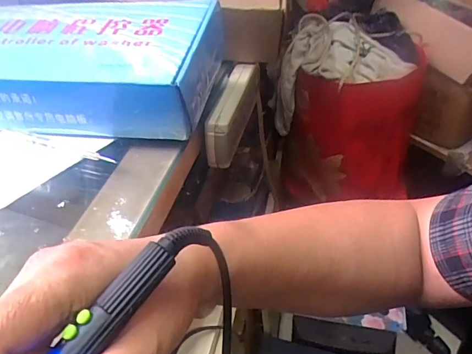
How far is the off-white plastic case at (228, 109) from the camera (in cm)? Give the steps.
Endpoints: (254, 64), (210, 167)
Real size ≈ 13.9 cm
Apparent size = √((254 - 210)² + (167 - 64)²) = 112 px
Focal length ≈ 430 px
Depth = focal length · real size / apparent size = 430 · 13.9 / 112 = 53.4 cm
